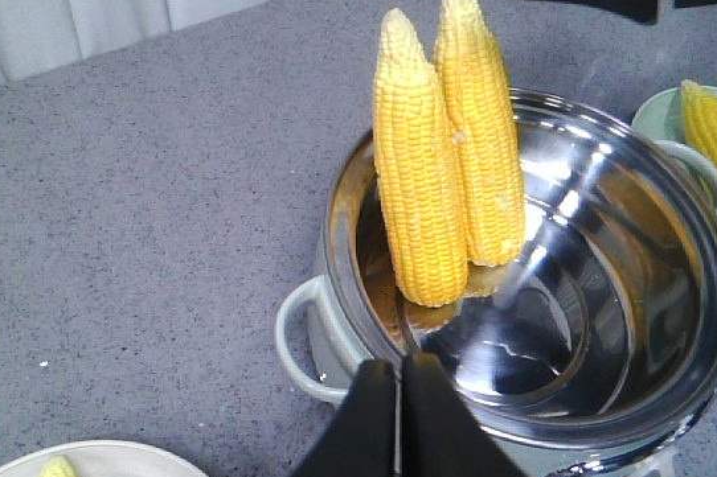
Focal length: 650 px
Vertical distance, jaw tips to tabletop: 309 millimeters
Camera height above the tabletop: 423 millimeters
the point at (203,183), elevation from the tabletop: 0 millimeters
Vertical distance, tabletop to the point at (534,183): 77 millimeters
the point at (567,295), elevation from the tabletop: 32 millimeters
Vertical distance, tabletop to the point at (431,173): 143 millimeters
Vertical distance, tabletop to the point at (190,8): 16 millimeters
